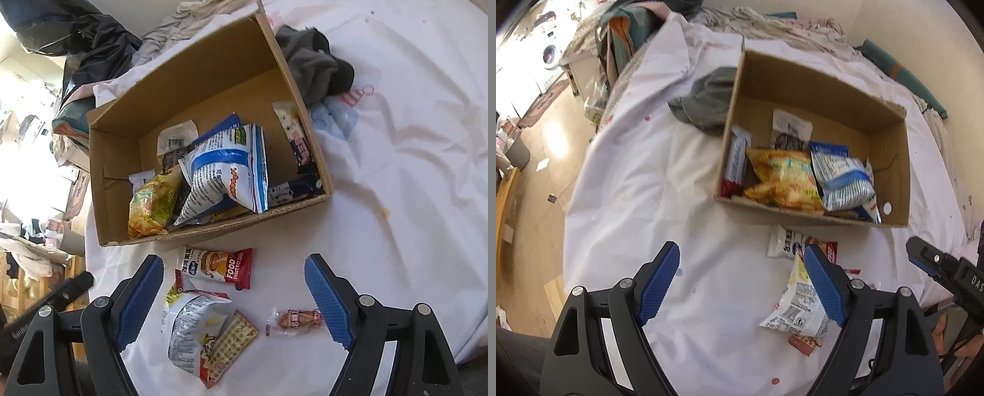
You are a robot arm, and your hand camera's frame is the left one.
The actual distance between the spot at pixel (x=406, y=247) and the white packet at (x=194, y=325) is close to 201mm.
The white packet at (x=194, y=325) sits 166mm from the camera.
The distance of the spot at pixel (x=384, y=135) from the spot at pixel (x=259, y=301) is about 226mm.
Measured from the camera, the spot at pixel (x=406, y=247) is 154mm away.
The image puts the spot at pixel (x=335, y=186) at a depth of 217mm.
